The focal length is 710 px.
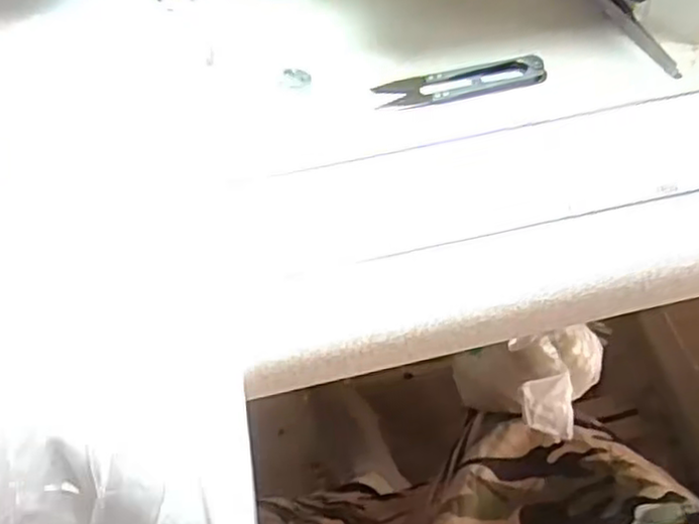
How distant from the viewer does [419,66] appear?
42.1cm

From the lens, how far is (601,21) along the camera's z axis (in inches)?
16.67

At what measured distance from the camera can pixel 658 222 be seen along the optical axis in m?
0.352

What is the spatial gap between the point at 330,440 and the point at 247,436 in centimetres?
59.9

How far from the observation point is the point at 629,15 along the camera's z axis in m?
0.416

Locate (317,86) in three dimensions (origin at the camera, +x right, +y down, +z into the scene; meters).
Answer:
(-0.019, -0.103, 0.420)

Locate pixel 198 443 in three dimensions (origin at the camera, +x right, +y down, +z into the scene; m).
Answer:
(-0.065, 0.079, 0.314)

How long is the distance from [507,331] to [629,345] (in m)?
0.693

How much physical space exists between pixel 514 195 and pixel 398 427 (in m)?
0.628

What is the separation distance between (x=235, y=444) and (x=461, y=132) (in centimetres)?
20.1

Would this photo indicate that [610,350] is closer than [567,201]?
No

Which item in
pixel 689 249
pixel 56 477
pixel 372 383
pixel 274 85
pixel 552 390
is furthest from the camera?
pixel 372 383

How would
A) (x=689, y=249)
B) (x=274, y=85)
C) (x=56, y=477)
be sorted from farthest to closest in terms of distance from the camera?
(x=274, y=85), (x=689, y=249), (x=56, y=477)

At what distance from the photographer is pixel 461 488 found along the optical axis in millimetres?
494

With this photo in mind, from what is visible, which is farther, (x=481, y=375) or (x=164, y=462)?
(x=481, y=375)

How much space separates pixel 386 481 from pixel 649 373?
38.6 centimetres

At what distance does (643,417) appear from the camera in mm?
940

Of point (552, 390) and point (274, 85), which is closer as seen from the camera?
point (274, 85)

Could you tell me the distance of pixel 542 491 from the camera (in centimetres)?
49.4

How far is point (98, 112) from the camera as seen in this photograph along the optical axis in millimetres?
391

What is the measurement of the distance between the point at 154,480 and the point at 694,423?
2.468 ft

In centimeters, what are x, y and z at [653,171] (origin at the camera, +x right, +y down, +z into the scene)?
(15.8, -4.7, 36.3)

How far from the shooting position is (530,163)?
37.5 cm
